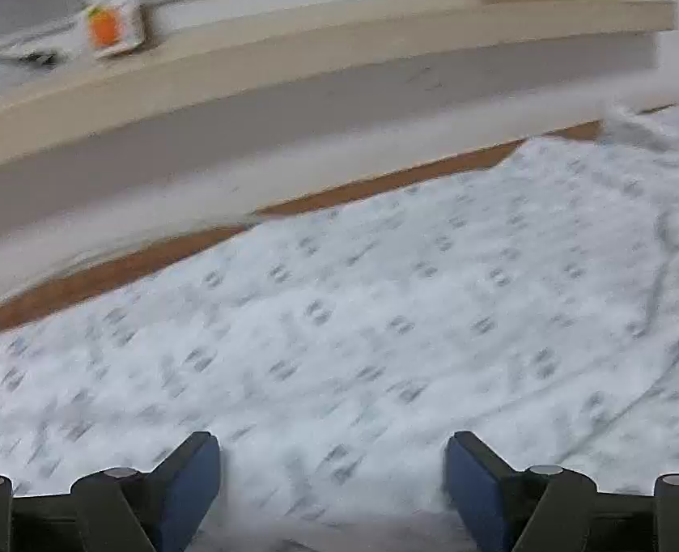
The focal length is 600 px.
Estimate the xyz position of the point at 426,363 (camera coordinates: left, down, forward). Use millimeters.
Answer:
(-32, 32, 220)

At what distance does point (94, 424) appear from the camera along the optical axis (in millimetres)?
203

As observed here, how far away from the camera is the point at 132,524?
8.4 centimetres

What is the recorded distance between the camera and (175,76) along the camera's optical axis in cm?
28.1

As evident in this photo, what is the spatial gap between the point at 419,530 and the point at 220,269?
184 millimetres

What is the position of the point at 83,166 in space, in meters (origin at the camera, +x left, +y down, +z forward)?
(0.143, -0.062, 0.318)

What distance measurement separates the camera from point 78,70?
0.292m

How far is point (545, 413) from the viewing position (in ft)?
0.592

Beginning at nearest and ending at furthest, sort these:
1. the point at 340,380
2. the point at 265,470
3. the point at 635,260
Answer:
the point at 265,470 < the point at 340,380 < the point at 635,260

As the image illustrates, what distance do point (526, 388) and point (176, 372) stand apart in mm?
136

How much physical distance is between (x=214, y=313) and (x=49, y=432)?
0.299ft

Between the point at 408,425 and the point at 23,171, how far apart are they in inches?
9.87

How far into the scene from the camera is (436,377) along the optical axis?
0.660 ft

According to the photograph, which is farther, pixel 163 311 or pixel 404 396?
pixel 163 311

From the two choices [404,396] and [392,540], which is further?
[404,396]

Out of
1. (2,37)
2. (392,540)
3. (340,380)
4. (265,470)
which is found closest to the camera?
(392,540)

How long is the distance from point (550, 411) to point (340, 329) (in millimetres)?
101

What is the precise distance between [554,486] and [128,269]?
266 mm

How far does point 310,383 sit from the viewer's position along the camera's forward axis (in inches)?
8.84

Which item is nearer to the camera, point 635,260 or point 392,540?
point 392,540

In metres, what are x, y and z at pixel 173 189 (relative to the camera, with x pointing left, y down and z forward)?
(0.098, -0.051, 0.349)

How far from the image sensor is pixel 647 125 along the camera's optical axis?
392 mm

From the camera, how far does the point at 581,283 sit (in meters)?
0.259
